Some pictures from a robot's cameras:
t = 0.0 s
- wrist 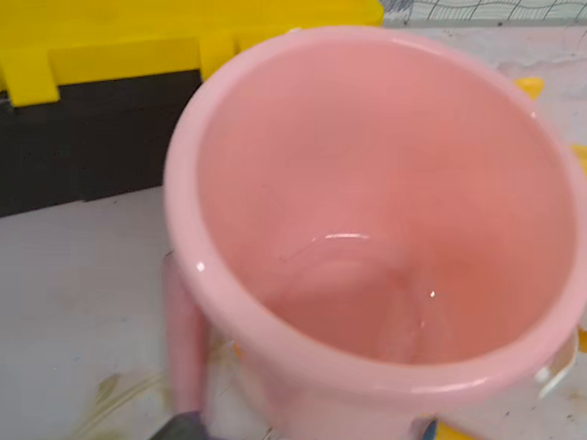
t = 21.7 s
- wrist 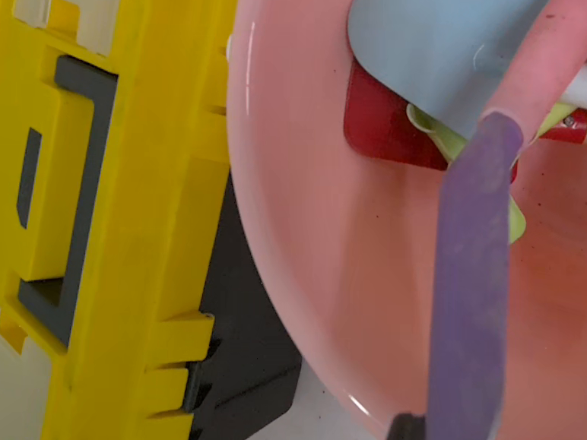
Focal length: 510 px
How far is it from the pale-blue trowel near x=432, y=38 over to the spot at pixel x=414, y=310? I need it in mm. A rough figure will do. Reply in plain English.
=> distance from the pale-blue trowel near x=432, y=38 to the spot at pixel x=414, y=310 is roughly 105 mm
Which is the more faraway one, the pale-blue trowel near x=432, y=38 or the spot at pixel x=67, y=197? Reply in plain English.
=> Of the pale-blue trowel near x=432, y=38 and the spot at pixel x=67, y=197, the more distant from the viewpoint is the spot at pixel x=67, y=197.
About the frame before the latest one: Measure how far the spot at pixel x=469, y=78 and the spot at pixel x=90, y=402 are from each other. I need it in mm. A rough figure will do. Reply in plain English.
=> As the crow flies, the spot at pixel x=469, y=78 to the spot at pixel x=90, y=402 is 304 mm.
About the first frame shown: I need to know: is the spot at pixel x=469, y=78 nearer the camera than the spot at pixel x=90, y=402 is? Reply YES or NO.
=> YES
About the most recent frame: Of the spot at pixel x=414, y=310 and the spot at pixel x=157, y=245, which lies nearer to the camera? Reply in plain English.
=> When the spot at pixel x=414, y=310 and the spot at pixel x=157, y=245 are compared by distance to the camera, the closer is the spot at pixel x=414, y=310.
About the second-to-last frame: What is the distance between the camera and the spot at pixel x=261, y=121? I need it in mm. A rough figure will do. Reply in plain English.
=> The spot at pixel x=261, y=121 sits 306 mm from the camera.
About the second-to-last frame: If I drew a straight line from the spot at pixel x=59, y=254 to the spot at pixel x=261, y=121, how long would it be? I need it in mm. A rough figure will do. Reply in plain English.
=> The real-world distance between the spot at pixel x=59, y=254 and the spot at pixel x=261, y=121 is approximately 204 mm.
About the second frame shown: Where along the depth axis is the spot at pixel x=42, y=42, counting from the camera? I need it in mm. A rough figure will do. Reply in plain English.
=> From the look of it, the spot at pixel x=42, y=42 is 294 mm from the camera.
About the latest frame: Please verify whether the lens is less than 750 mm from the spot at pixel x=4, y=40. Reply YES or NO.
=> YES
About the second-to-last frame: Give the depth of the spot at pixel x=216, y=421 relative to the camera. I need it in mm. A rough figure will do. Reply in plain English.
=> In camera coordinates, the spot at pixel x=216, y=421 has a depth of 370 mm.
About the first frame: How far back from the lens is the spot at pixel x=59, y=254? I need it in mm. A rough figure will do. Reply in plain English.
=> The estimated depth of the spot at pixel x=59, y=254 from the camera is 431 mm.
